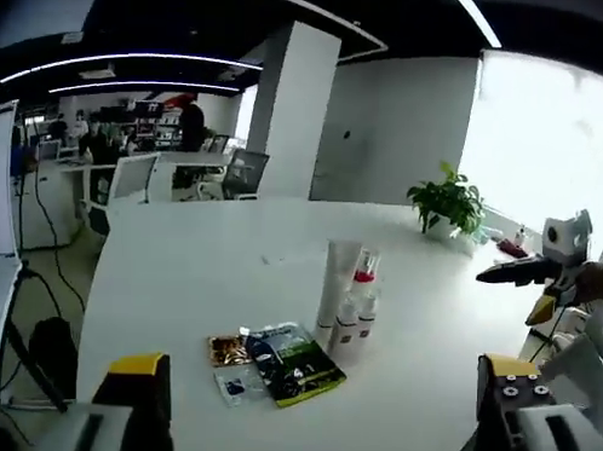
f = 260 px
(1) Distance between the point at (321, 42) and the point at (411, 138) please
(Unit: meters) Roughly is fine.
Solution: 1.7
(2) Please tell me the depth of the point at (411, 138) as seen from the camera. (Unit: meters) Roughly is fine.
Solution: 2.7
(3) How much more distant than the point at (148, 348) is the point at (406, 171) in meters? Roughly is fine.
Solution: 2.5
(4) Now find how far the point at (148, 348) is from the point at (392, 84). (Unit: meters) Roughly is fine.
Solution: 3.6
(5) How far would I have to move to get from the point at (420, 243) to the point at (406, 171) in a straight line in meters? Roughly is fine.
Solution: 2.1
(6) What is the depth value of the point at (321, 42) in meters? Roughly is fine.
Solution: 2.6
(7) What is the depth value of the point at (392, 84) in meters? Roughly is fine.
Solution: 2.9
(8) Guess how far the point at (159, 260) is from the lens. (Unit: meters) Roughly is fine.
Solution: 0.6
